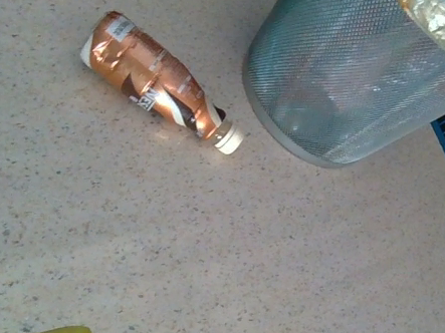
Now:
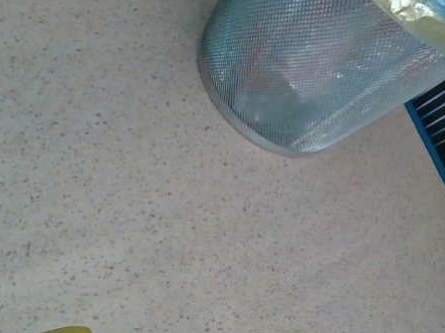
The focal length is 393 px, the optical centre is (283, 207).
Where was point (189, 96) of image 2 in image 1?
[233, 105]
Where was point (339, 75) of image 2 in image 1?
[375, 89]
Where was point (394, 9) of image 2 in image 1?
[431, 28]
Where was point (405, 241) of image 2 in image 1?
[429, 256]
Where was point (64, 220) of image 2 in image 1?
[119, 205]
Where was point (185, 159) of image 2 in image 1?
[227, 161]
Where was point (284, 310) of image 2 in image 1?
[311, 309]
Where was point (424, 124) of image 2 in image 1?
out of view
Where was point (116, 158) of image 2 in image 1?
[166, 155]
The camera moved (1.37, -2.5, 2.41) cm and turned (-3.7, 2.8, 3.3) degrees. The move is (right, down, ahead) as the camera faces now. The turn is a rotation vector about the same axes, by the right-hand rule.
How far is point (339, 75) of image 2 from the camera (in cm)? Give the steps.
Match in image 1: (375, 89)
Lens distortion: small
With the camera's turn undone = (375, 89) rotated by (3.7, -2.8, -3.3) degrees = (349, 57)
Parallax in y = 57 − 75 = -18 px
Pixels from centre = 57 − 207 = -150 px
Depth = (focal length × move down − pixels from centre × move ahead) ÷ parallax = (393 × (-2.5) − (-150) × 2.41) ÷ (-18) = (-982.5 − (-361.5)) ÷ (-18) = -621 ÷ (-18) = 34.5 cm
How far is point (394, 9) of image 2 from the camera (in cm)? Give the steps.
Match in image 1: (431, 28)
Lens distortion: small
With the camera's turn undone = (431, 28) rotated by (3.7, -2.8, -3.3) degrees = (403, -8)
Parallax in y = -8 − 9 = -17 px
Pixels from centre = -8 − 207 = -215 px
Depth = (focal length × move down − pixels from centre × move ahead) ÷ parallax = (393 × (-2.5) − (-215) × 2.41) ÷ (-17) = (-982.5 − (-518.15)) ÷ (-17) = -464.35 ÷ (-17) = 27.3 cm
